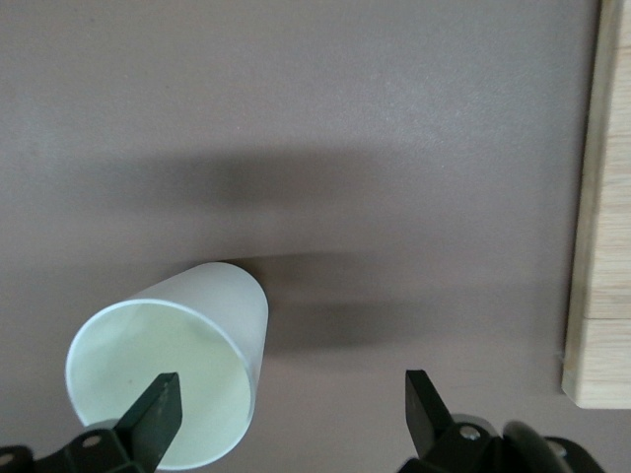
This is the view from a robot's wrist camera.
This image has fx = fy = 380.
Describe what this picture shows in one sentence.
A pale cup sits on a plain greyish surface near two dark gripper fingers, with a light wooden object at the right edge.

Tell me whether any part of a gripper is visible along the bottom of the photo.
Yes, parts of a gripper are visible along the bottom.

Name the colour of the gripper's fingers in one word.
Black

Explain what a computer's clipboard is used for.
A clipboard temporarily holds copied or cut data so that it can be pasted elsewhere.

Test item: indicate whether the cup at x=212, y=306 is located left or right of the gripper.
I'm going with left.

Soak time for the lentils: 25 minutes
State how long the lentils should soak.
The lentils should soak for 25 minutes.

